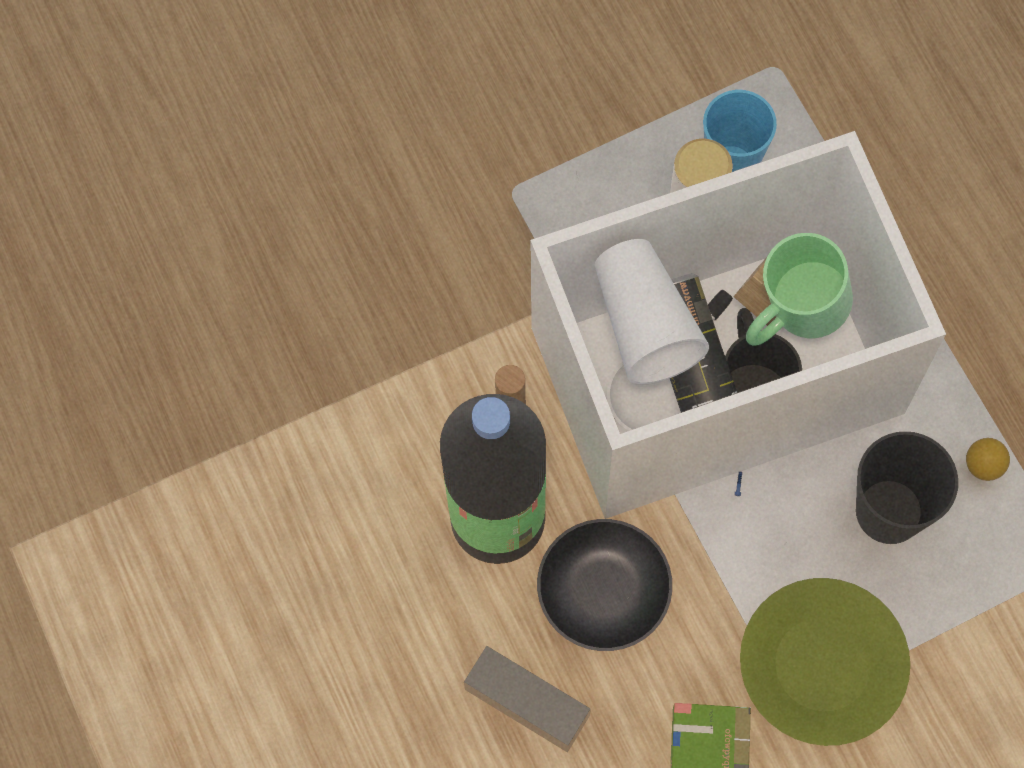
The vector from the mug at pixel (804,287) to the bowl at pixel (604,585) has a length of 0.33 meters.
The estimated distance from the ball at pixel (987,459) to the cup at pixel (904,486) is 0.08 meters.
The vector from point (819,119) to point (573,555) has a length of 1.27 meters.
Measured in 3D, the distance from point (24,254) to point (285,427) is 1.11 meters.
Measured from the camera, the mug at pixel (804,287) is 1.96 meters away.
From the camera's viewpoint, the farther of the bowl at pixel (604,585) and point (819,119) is point (819,119).
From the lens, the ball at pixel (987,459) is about 2.00 meters away.
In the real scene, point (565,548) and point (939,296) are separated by 1.17 meters, point to point.
